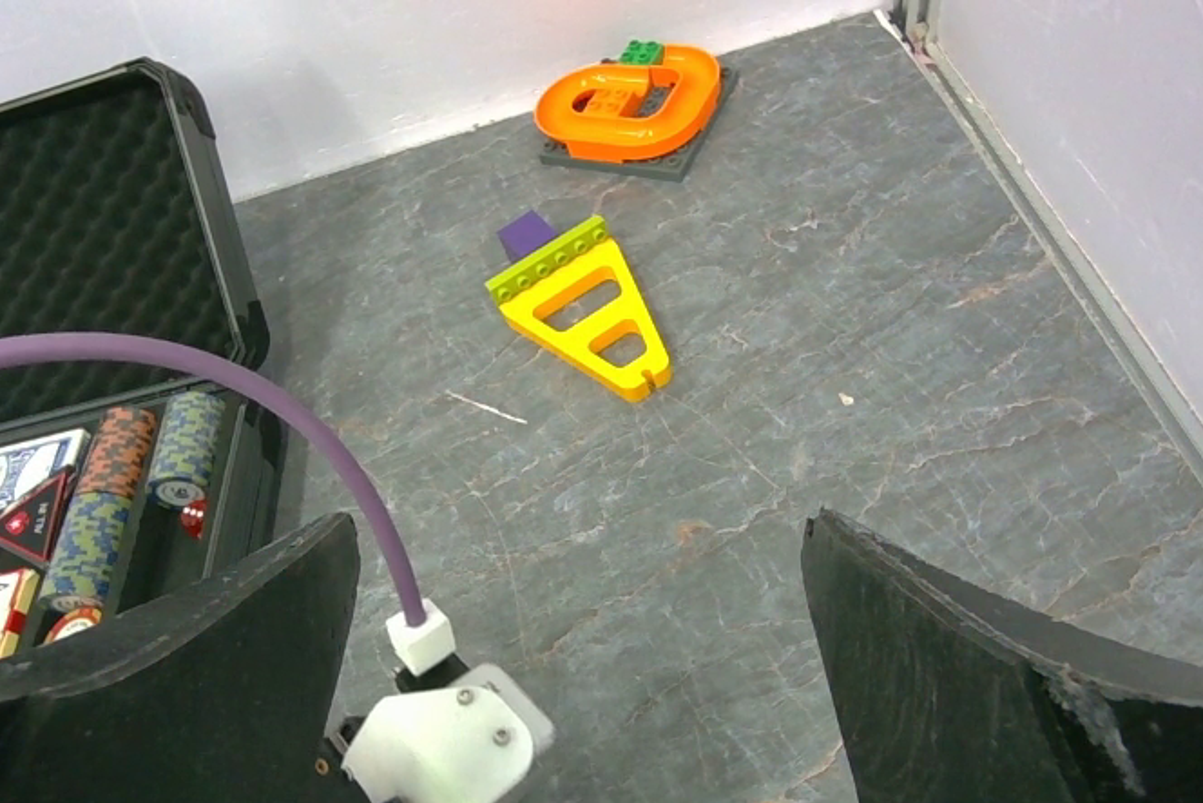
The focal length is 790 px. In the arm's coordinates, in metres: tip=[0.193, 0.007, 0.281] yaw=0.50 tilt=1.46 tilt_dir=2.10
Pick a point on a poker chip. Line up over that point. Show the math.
Poker chip: pixel (192, 412)
Going straight down, the gripper lands at: (725, 775)
Offset right in the picture: about -0.312 m
Offset up in the picture: about 0.217 m
Picture right, in the arm's axes = (cos(yaw), sin(yaw)) = (cos(0.50), sin(0.50)) = (0.878, 0.479)
Picture up, in the arm's axes = (-sin(yaw), cos(yaw)) = (-0.479, 0.878)
Move = offset right * picture right + offset up * picture up = -0.312 * (0.878, 0.479) + 0.217 * (-0.479, 0.878) = (-0.378, 0.041) m
New position = tip + move = (0.193, 0.007) + (-0.378, 0.041) = (-0.185, 0.048) m
Distance to move = sqrt((-0.378)^2 + 0.041^2) = 0.380 m
Already lined up (within 0.02 m)? 0.380 >= 0.02, so no
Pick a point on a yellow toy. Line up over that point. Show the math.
Yellow toy: pixel (577, 261)
Going straight down, the gripper lands at: (725, 775)
Offset right in the picture: about -0.071 m
Offset up in the picture: about 0.340 m
Picture right, in the arm's axes = (cos(yaw), sin(yaw)) = (cos(0.50), sin(0.50)) = (0.878, 0.479)
Picture up, in the arm's axes = (-sin(yaw), cos(yaw)) = (-0.479, 0.878)
Move = offset right * picture right + offset up * picture up = -0.071 * (0.878, 0.479) + 0.340 * (-0.479, 0.878) = (-0.225, 0.265) m
New position = tip + move = (0.193, 0.007) + (-0.225, 0.265) = (-0.032, 0.272) m
Distance to move = sqrt((-0.225)^2 + 0.265^2) = 0.348 m
Already lined up (within 0.02 m)? 0.348 >= 0.02, so no
